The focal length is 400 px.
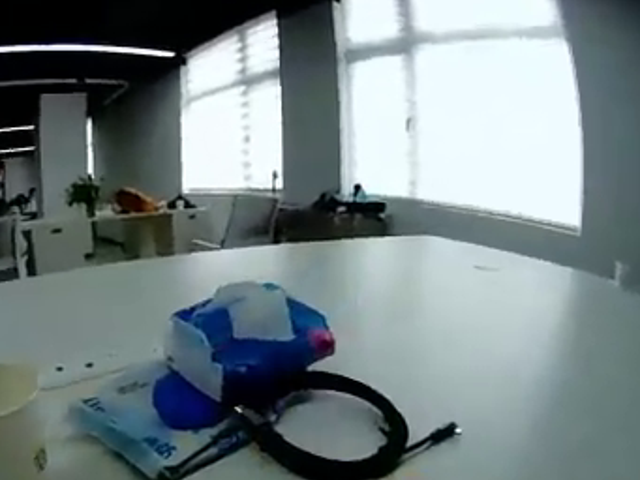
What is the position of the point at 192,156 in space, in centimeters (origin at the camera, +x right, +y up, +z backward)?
(-142.7, 101.0, -441.5)

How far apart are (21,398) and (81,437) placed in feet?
0.294

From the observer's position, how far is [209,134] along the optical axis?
13.698ft

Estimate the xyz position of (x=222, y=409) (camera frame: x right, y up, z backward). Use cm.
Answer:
(-7.3, -13.1, -28.1)

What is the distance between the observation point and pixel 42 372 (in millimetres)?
322

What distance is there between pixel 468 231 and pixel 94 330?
7.250 ft

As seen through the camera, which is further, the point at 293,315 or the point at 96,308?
the point at 96,308

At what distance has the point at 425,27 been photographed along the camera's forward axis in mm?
2406

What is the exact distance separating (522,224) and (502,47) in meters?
1.066

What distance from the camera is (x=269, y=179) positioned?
358.1 centimetres

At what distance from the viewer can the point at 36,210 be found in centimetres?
461.5

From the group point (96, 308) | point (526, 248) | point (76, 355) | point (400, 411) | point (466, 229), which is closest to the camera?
point (400, 411)

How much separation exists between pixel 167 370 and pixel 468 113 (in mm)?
2431

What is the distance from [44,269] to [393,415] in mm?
2934

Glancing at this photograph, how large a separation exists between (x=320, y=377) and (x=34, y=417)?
241mm

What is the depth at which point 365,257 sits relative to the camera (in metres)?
1.167

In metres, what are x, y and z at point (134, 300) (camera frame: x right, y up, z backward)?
(-0.306, -0.096, -0.601)

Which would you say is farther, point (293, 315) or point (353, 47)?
point (353, 47)

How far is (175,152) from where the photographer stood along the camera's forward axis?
4608 mm

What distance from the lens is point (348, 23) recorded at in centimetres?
284.1

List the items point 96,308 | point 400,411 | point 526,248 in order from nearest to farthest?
point 400,411 < point 96,308 < point 526,248

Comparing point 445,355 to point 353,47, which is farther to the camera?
point 353,47

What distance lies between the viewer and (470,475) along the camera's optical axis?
0.240 m
